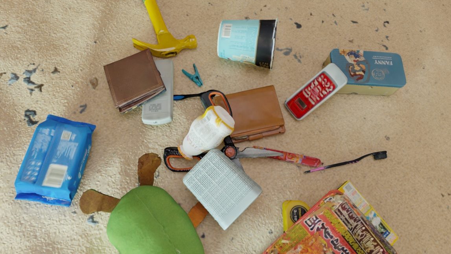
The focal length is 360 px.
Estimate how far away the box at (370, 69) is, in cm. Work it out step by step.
Edge pixels: (323, 67), (404, 71)
True size ≈ 18.2 cm
Size in the image = √((404 − 323)² + (71 − 67)²) = 81 px
Distance = focal length × true size / size in the image = 360 × 18.2 / 81 = 80.9 cm
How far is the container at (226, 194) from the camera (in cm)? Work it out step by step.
Edge pixels: (196, 163), (245, 210)
True size ≈ 11.8 cm
Size in the image = √((245 − 196)² + (210 − 163)²) = 68 px
Distance = focal length × true size / size in the image = 360 × 11.8 / 68 = 62.5 cm
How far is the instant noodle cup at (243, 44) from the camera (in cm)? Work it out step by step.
Edge pixels: (217, 43), (275, 43)
True size ≈ 12.4 cm
Size in the image = 275 − 217 = 58 px
Distance = focal length × true size / size in the image = 360 × 12.4 / 58 = 77.0 cm
